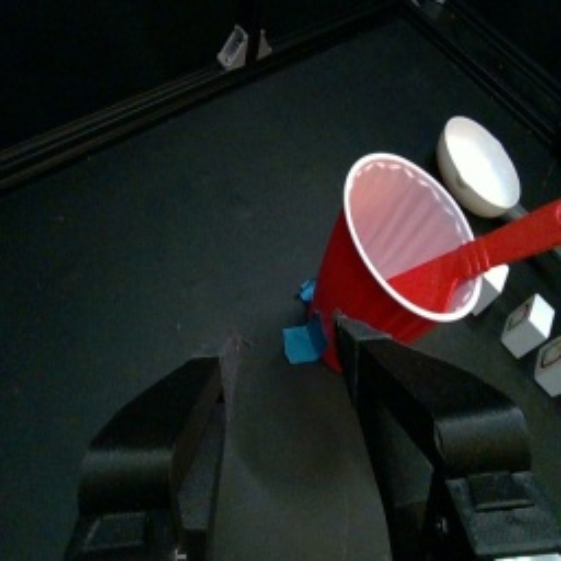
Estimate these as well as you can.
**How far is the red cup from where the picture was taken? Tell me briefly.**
It's roughly 11.0 in from the lens.

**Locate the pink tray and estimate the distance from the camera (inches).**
I can't spot any pink tray.

